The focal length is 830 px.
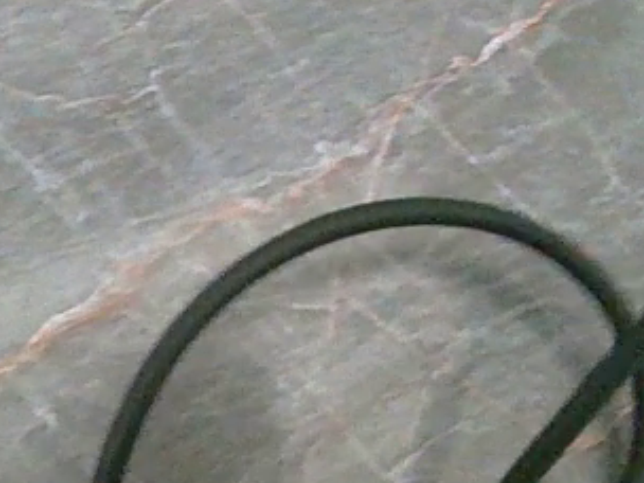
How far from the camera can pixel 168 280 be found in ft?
0.335

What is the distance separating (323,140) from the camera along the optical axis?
0.110 m

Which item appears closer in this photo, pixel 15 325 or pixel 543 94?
pixel 15 325

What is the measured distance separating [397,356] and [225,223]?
2.7cm

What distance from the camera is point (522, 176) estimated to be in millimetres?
114

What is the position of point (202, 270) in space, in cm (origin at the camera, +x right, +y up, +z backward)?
(-1.5, -0.4, -10.3)

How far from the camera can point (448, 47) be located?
0.383 feet

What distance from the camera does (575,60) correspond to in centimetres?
12.0

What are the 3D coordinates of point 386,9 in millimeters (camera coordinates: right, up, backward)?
(8, 30, -116)

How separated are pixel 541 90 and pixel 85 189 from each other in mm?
62

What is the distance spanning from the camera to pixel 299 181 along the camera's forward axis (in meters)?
0.108

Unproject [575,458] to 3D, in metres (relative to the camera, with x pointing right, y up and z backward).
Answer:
(0.031, -0.027, -0.107)

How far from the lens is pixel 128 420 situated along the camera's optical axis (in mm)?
96

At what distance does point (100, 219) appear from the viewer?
0.102 meters

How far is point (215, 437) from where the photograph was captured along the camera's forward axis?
0.099m

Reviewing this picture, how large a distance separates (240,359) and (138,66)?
0.040 m

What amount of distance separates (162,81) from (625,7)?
6.4 cm
